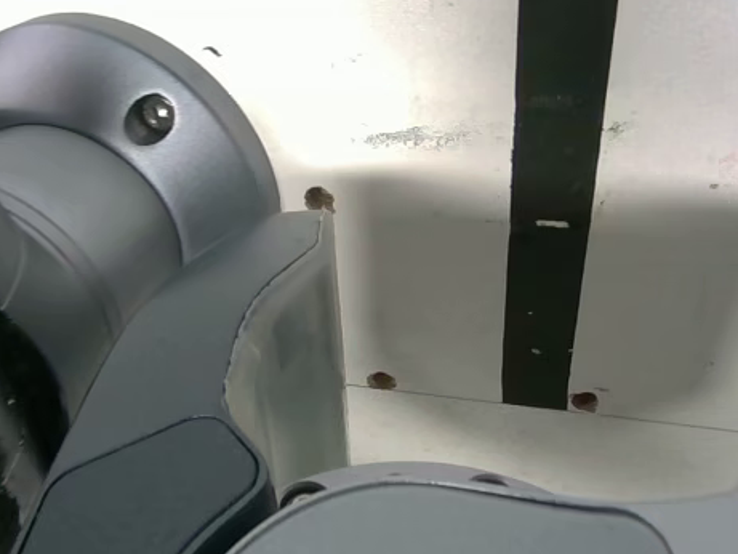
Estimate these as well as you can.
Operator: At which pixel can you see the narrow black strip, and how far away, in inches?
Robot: (561, 146), 6.0 inches
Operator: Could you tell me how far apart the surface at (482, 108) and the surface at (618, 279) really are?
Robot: The distance is about 2.4 inches.
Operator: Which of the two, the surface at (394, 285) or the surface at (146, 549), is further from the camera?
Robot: I think the surface at (394, 285).
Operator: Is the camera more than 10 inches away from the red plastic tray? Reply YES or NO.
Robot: There isn't a red plastic tray in this view.
